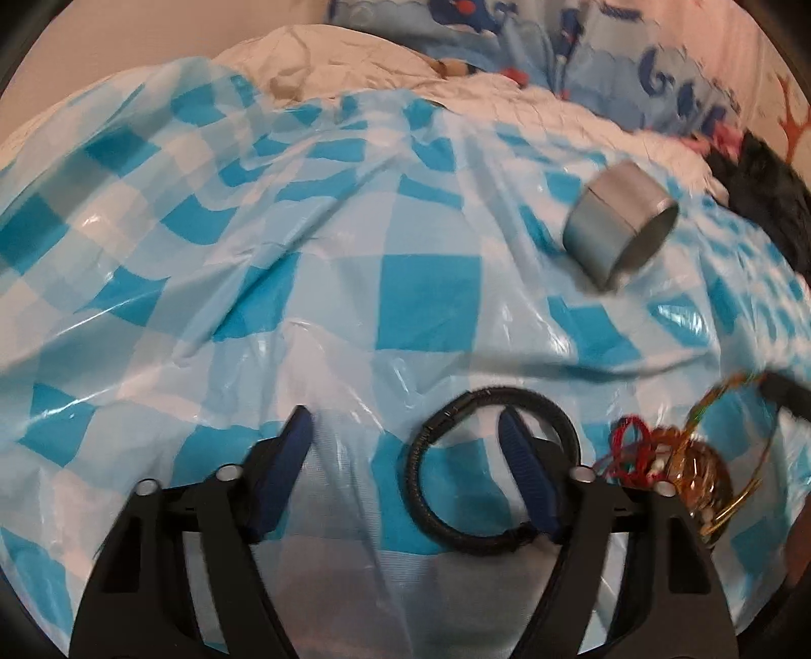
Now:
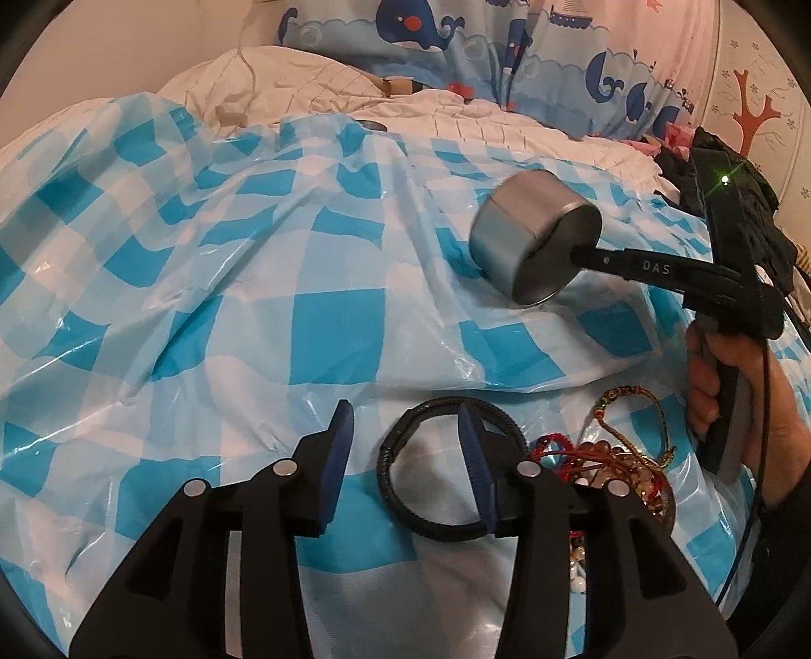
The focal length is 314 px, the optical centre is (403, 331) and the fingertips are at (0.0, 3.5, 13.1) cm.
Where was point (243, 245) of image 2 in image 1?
[324, 202]
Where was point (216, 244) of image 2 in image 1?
[293, 200]
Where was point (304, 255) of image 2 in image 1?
[391, 216]
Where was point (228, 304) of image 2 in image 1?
[307, 261]
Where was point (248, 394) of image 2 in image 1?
[326, 359]
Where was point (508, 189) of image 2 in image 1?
[604, 180]
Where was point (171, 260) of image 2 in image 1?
[236, 219]
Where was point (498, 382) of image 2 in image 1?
[588, 358]
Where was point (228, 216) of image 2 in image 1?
[299, 177]
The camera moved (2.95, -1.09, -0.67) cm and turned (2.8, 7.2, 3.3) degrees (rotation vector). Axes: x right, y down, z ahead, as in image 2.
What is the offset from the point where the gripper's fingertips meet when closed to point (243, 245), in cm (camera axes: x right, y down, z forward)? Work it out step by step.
In image 1: (324, 202)
Lens distortion: too large to triangulate
Depth ≈ 18.4 cm
Right of the camera ≈ -10.6 cm
Down from the camera ≈ -5.7 cm
Offset = (right, down, depth) − fingertips = (-10.6, -5.7, 18.4) − (0.0, 3.5, 13.1) = (-10.6, -9.2, 5.3) cm
If I closed now, would that point be between the fingertips? no
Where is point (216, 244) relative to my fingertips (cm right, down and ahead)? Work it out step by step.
In image 1: (293, 200)
Lens distortion: too large to triangulate
Depth ≈ 18.0 cm
Right of the camera ≈ -12.7 cm
Down from the camera ≈ -5.9 cm
Offset = (right, down, depth) − fingertips = (-12.7, -5.9, 18.0) − (0.0, 3.5, 13.1) = (-12.7, -9.4, 4.9) cm
If I closed now, would that point be between the fingertips? no
